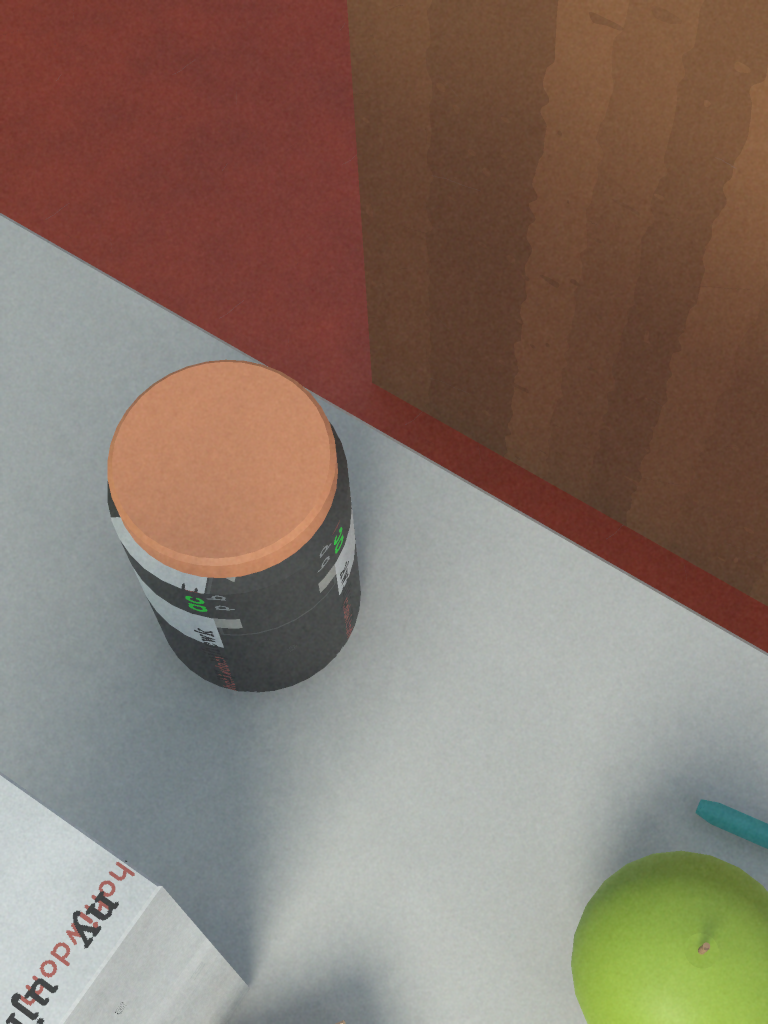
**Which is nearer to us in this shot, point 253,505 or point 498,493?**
Point 253,505

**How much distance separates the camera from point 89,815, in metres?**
About 0.619 meters

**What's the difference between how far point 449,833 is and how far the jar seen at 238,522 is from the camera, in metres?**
About 0.094 meters

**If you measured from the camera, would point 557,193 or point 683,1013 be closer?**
Point 683,1013

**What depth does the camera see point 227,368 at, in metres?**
About 0.543 meters

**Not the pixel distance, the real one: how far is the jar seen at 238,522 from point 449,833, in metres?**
About 0.174 meters

